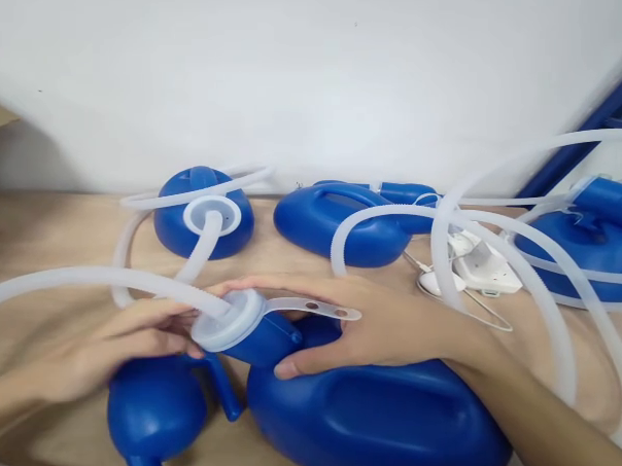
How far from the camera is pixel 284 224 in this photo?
0.50 m

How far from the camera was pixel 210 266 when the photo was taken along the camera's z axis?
1.443ft

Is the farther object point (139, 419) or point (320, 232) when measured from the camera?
point (320, 232)

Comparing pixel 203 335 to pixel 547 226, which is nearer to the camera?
pixel 203 335

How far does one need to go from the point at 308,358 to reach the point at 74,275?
18.4 cm

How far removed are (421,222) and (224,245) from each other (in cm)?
27.3

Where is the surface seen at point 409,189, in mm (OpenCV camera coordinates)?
(184, -110, 606)

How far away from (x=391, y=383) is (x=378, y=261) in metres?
0.25

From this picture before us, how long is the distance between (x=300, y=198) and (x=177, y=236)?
188mm

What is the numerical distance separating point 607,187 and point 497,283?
223 mm

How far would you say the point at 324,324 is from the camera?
267 millimetres

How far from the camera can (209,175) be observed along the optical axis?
0.42 m

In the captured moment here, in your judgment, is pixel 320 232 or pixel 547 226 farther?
pixel 547 226

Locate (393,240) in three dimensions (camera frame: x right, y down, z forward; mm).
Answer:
(111, 11, 446)

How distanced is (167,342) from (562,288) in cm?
50.1

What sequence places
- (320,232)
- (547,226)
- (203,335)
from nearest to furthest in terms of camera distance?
(203,335) < (320,232) < (547,226)

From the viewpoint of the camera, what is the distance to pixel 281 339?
0.24m

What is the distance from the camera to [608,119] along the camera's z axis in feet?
1.91

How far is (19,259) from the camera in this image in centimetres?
39.5

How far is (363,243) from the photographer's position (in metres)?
0.44

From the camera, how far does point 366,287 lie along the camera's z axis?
244 mm

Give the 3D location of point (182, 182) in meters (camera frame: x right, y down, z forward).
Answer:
(-0.193, -0.101, 0.460)

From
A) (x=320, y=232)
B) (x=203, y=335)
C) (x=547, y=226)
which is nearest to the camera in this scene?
(x=203, y=335)
